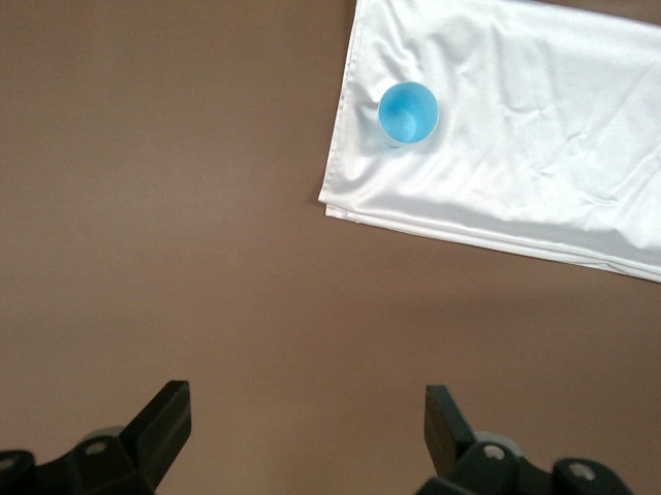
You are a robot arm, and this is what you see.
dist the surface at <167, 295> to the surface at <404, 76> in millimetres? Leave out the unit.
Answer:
471
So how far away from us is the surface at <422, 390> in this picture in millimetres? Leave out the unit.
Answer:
611
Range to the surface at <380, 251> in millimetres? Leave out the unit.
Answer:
592
